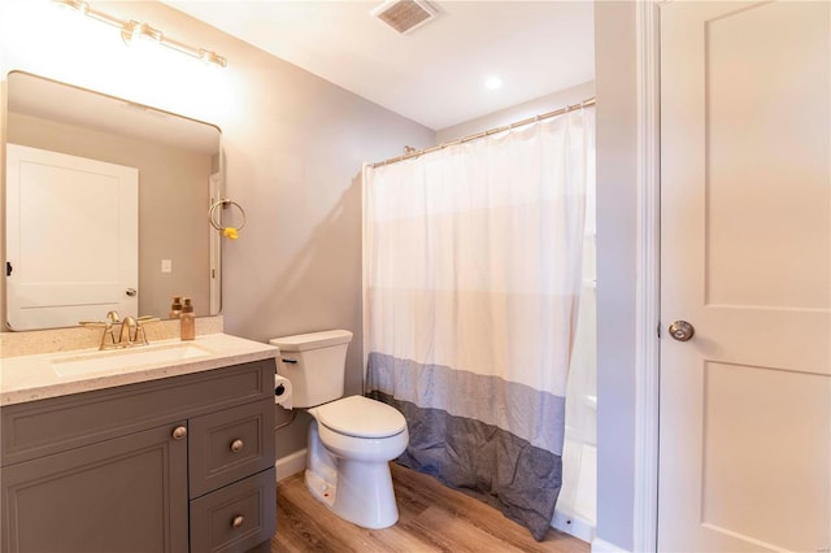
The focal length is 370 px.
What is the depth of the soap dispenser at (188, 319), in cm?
161.9
